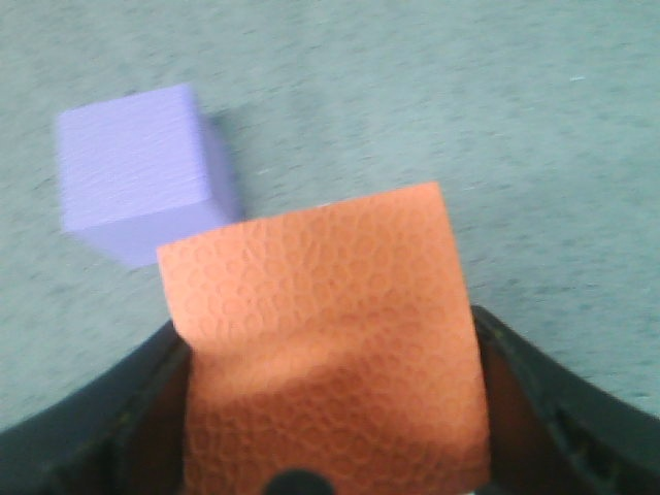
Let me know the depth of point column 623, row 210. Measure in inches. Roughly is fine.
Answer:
10 inches.
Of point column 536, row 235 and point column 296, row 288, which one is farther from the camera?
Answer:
Point column 536, row 235.
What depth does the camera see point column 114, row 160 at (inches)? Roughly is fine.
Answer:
9 inches.
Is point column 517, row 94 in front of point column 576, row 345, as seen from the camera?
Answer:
No.
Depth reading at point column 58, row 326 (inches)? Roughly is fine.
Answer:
10 inches.
